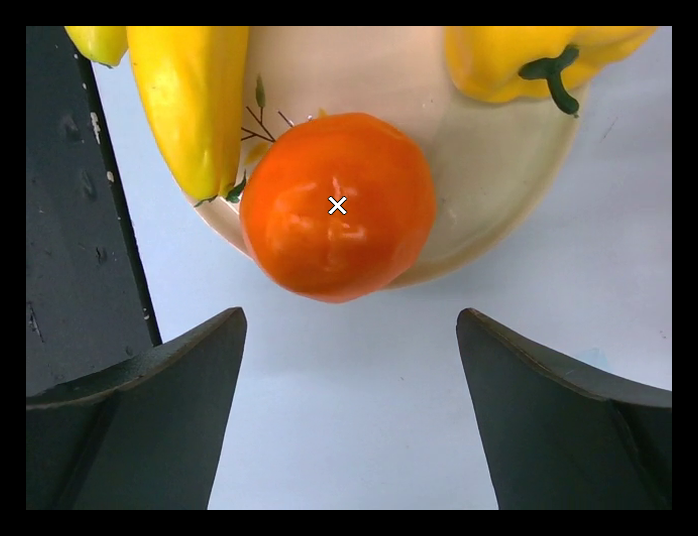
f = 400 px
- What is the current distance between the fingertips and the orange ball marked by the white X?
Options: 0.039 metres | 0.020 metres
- 0.039 metres
